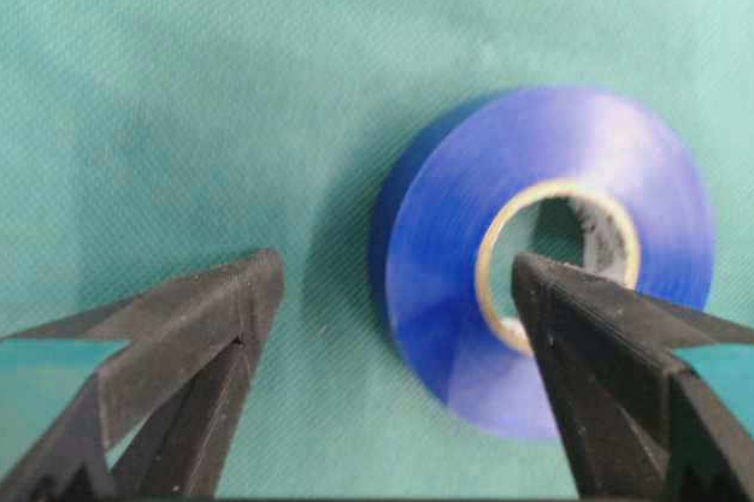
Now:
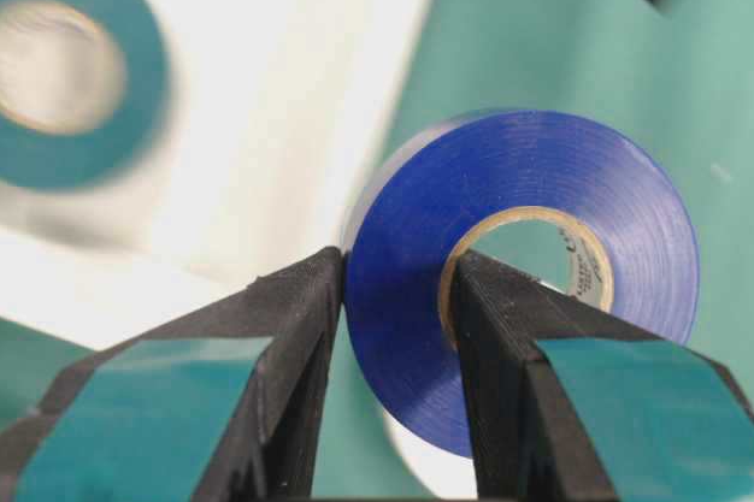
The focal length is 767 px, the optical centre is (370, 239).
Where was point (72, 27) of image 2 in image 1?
out of view
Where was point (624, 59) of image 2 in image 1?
out of view
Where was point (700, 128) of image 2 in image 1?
out of view
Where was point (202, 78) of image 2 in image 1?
out of view
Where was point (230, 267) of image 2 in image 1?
out of view
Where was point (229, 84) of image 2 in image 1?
out of view
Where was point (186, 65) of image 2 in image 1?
out of view
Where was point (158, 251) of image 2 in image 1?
out of view
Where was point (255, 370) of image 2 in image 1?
on the gripper
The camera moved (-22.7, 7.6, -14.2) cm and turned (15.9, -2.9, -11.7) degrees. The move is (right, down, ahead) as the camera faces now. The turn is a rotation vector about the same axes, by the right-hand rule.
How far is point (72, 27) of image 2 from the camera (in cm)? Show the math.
Match in image 1: out of view, so can't triangulate
Estimated depth ≈ 22.5 cm
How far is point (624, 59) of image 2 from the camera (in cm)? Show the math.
Match in image 1: out of view, so can't triangulate
Estimated depth ≈ 27.8 cm
